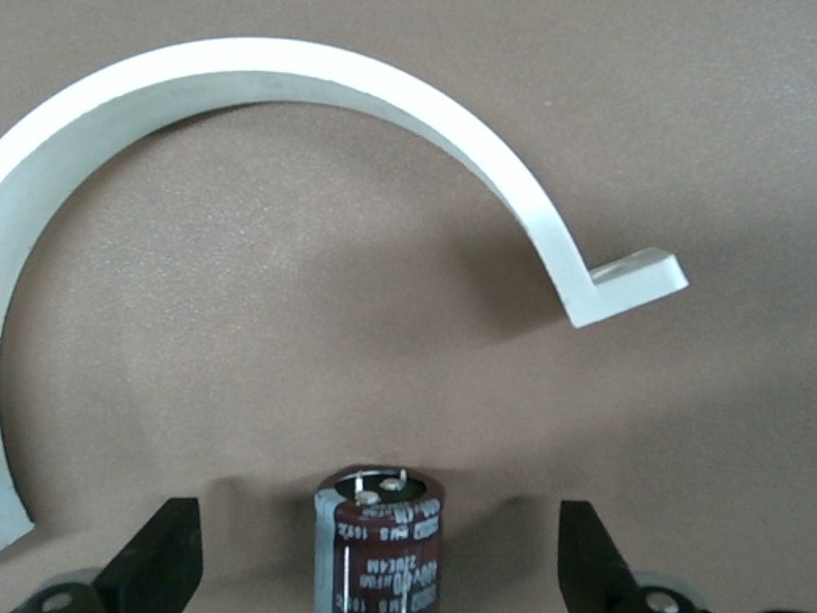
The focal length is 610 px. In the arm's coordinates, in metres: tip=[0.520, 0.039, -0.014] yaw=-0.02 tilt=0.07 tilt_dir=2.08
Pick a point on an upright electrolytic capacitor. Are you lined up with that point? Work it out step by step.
Upright electrolytic capacitor: at (382, 580)
Where the gripper would land: (380, 534)
Offset right in the picture ≈ 0.004 m
Offset up in the picture ≈ 0.004 m
Picture right, in the arm's axes = (cos(yaw), sin(yaw)) = (cos(-0.02), sin(-0.02)) = (1.000, -0.020)
Picture up, in the arm's axes = (-sin(yaw), cos(yaw)) = (0.020, 1.000)
Move = offset right × picture right + offset up × picture up = 0.004 × (1.000, -0.020) + 0.004 × (0.020, 1.000) = (0.004, 0.004) m
Target = tip + move = (0.520, 0.039) + (0.004, 0.004) = (0.524, 0.043) m
Length of the move = √(0.004² + 0.004²) = 0.006 m
Lined up (within 0.02 m)? 0.006 < 0.02, so yes
